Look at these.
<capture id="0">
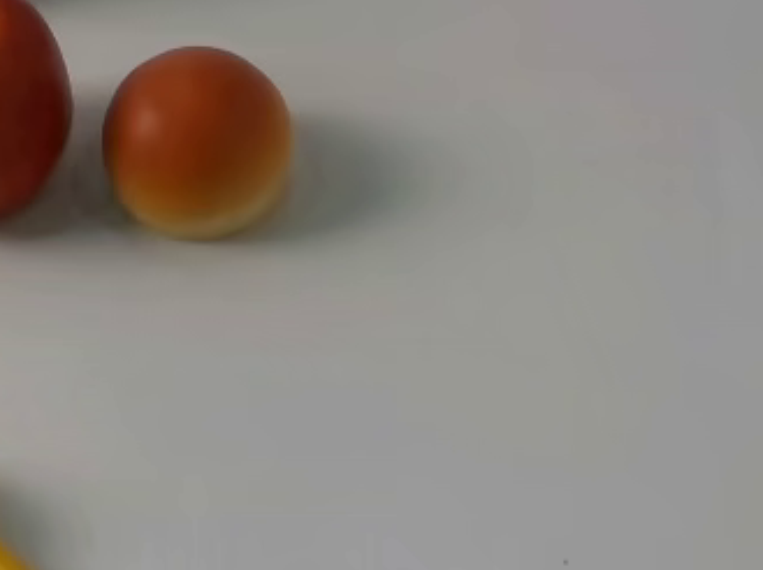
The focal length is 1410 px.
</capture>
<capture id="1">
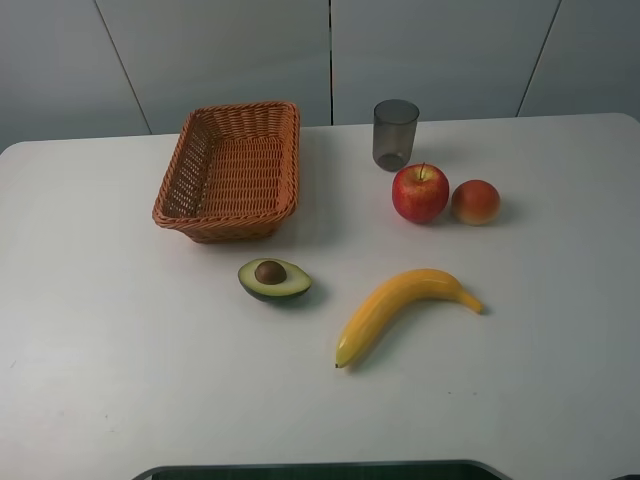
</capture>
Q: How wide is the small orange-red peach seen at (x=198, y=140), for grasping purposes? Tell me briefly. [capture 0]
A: The width across the small orange-red peach seen at (x=198, y=140) works out to 2.4 inches.
